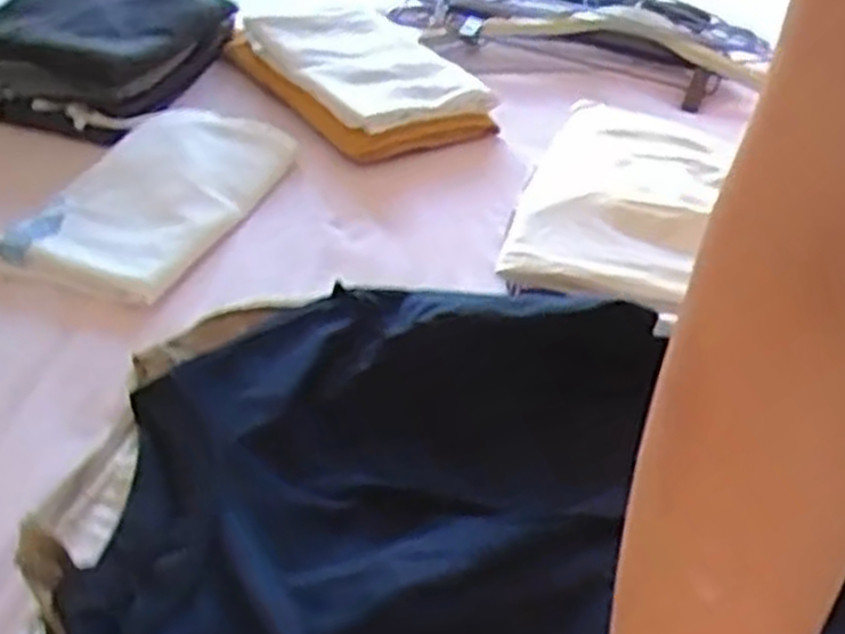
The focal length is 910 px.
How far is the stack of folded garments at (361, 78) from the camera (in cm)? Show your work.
Endpoints: (224, 50), (498, 129)
Real size ≈ 28.5 cm
Size in the image = sqrt((498 - 224)^2 + (129 - 50)^2) = 285 px
Distance = focal length * real size / size in the image = 910 * 28.5 / 285 = 91.0 cm
